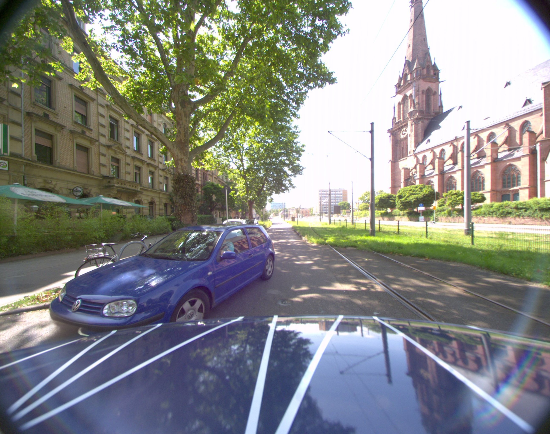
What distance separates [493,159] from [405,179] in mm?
20003

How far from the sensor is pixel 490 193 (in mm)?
38209

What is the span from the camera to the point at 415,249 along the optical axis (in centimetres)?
828

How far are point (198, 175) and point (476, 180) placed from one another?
58816 millimetres

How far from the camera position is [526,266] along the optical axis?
5.65 m

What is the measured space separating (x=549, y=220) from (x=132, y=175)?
4600 cm

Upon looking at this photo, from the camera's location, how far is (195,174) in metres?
36.3

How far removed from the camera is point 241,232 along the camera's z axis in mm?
4251

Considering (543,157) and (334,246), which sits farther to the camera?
(543,157)

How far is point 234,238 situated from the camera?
12.3 feet

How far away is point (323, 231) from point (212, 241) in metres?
16.3

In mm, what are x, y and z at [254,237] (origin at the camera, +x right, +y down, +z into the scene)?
(-506, 425, 4504)

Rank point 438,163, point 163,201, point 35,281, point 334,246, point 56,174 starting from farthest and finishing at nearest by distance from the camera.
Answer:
point 438,163 > point 163,201 > point 56,174 > point 334,246 > point 35,281

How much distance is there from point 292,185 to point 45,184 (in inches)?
867

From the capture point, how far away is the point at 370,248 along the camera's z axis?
357 inches

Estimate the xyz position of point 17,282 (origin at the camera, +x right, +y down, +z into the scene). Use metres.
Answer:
(-6.84, 1.66, 5.10)

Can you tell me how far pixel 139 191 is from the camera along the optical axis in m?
19.9

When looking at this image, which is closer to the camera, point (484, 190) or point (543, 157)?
point (543, 157)

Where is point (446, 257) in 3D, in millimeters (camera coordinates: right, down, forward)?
(5771, 1297, 6553)

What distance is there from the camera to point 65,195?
1402 cm

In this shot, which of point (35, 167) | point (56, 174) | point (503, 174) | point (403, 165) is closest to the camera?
point (35, 167)

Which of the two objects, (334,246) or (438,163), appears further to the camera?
(438,163)

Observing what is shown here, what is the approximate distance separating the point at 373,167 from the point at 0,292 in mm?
15730
